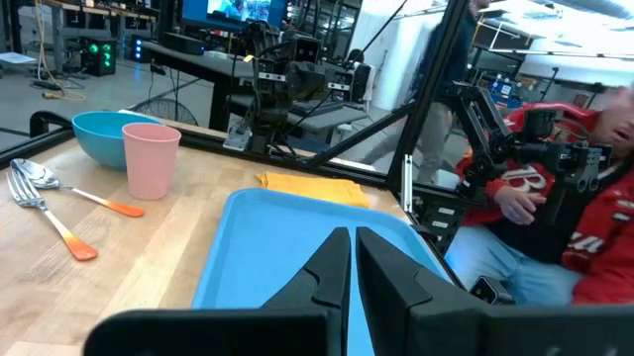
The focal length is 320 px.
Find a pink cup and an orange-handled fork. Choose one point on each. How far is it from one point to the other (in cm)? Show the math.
Pink cup: pixel (153, 153), depth ≈ 47.6 cm
Orange-handled fork: pixel (25, 194), depth ≈ 43.9 cm
Offset across the image ≈ 16.9 cm
Depth offset = 47.6 - 43.9 = 3.7 cm
Distance = sqrt(offset across the image^2 + depth offset^2) = sqrt(16.9^2 + 3.7^2) = 17.3 cm
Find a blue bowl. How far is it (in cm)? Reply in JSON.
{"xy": [97, 125], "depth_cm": 59.7}
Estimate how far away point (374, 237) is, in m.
0.10
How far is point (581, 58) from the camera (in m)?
4.08
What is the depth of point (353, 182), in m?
0.79
